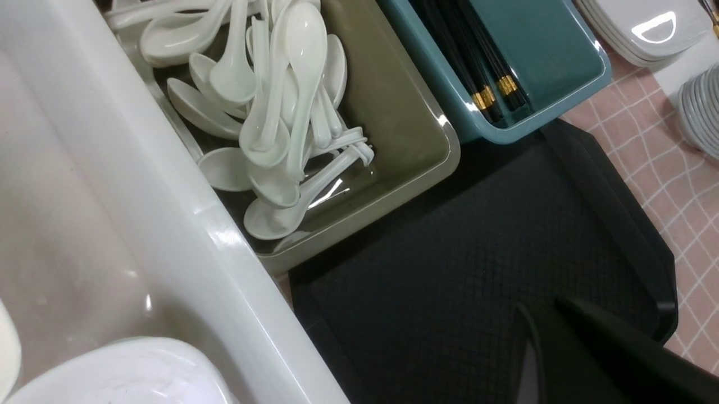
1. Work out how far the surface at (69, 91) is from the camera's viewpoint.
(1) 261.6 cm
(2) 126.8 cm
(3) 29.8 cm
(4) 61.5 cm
(3) 29.8 cm
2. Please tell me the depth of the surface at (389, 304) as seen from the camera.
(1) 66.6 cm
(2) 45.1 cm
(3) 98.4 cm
(2) 45.1 cm
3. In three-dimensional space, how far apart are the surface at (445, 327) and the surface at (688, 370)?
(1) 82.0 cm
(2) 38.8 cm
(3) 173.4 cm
(2) 38.8 cm
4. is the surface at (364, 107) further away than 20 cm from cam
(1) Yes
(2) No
(1) Yes
